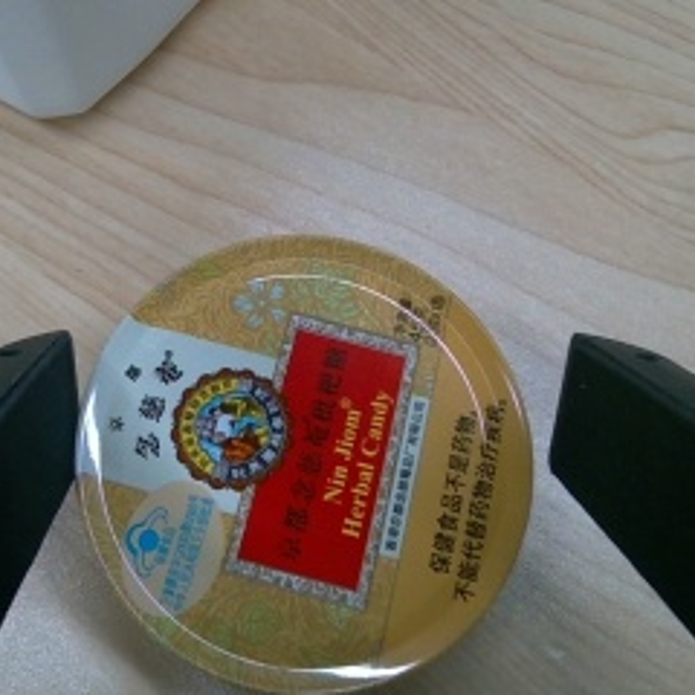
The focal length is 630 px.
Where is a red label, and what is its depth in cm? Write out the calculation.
Location: (305, 537)
Opposite edges: (296, 575), (356, 345)
Apparent size = √((356 − 296)² + (575 − 345)²) = 238 px
Actual size ≈ 3.6 cm
Distance = focal length × actual size / apparent size = 630 × 3.6 / 238 = 9.5 cm
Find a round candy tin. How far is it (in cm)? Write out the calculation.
Location: (305, 438)
Opposite edges: (79, 464), (531, 464)
Apparent size = 531 − 79 = 452 px
Actual size ≈ 6.7 cm
Distance = focal length × actual size / apparent size = 630 × 6.7 / 452 = 9.3 cm
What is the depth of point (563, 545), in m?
0.12
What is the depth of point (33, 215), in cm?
13.1
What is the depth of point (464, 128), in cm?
14.0
